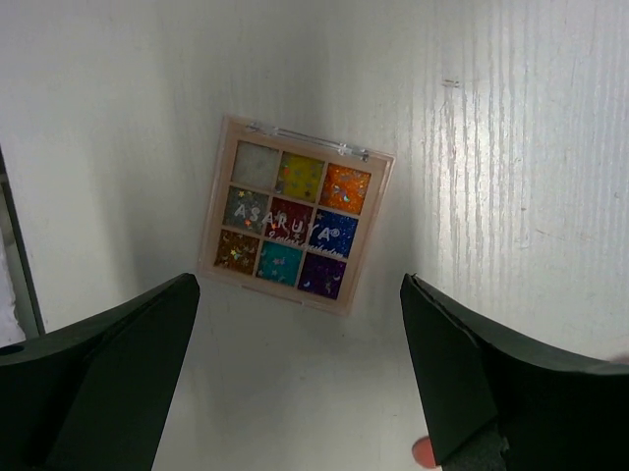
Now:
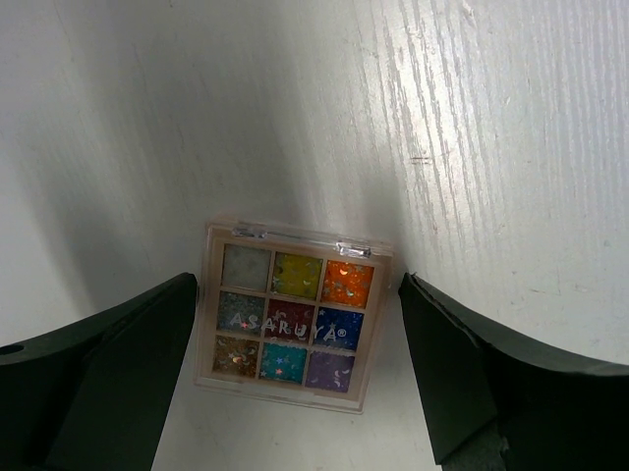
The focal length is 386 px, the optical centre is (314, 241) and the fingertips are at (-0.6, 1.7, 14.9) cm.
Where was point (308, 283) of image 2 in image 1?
[309, 185]
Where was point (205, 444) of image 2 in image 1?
[204, 334]
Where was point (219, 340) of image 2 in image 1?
[224, 236]
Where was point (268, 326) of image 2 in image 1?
[269, 220]
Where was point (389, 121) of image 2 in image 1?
[429, 41]
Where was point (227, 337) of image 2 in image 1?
[231, 231]
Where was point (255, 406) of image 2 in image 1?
[251, 300]
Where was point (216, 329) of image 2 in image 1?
[222, 223]
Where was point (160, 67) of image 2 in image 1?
out of view
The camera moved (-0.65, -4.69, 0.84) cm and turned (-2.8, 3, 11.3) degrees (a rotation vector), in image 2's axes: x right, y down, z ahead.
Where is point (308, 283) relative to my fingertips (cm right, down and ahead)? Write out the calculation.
Same point in image 1: (309, 185)
Lens distortion: small
With the camera's turn undone = (309, 185) rotated by (2.8, -3, -11.3) degrees = (276, 170)
Parallax in y = 170 − 283 = -113 px
Pixels from centre = 170 − 241 = -71 px
Depth = (focal length × move down − pixels from centre × move ahead) ÷ parallax = (386 × (-4.69) − (-71) × 0.84) ÷ (-113) = (-1810.34 − (-59.64)) ÷ (-113) = -1750.7 ÷ (-113) = 15.5 cm
Right of the camera = (x − centre x) × depth ÷ focal length = (308 − 314) × 15.5 ÷ 386 = -0.2 cm
Down from the camera = (y − centre y) × depth ÷ focal length = (283 − 241) × 15.5 ÷ 386 = 1.7 cm
Offset = (right, down, depth) − fingertips = (-0.2, 1.7, 15.5) − (-0.6, 1.7, 14.9) = (0.4, 0.0, 0.6) cm
Would the fingertips close on that exact spot? yes
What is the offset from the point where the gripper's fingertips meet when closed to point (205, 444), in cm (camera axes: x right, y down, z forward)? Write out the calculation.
Same point in image 1: (204, 334)
Lens distortion: small
With the camera's turn undone = (204, 334) rotated by (2.8, -3, -11.3) degrees = (202, 337)
Parallax in y = 337 − 444 = -107 px
Pixels from centre = 337 − 241 = 96 px
Depth = (focal length × move down − pixels from centre × move ahead) ÷ parallax = (386 × (-4.69) − 96 × 0.84) ÷ (-107) = (-1810.34 − 80.64) ÷ (-107) = -1890.98 ÷ (-107) = 17.7 cm
Right of the camera = (x − centre x) × depth ÷ focal length = (205 − 314) × 17.7 ÷ 386 = -5.0 cm
Down from the camera = (y − centre y) × depth ÷ focal length = (444 − 241) × 17.7 ÷ 386 = 9.3 cm
Offset = (right, down, depth) − fingertips = (-5.0, 9.3, 17.7) − (-0.6, 1.7, 14.9) = (-4.4, 7.6, 2.8) cm
Would the fingertips close on that exact spot? no
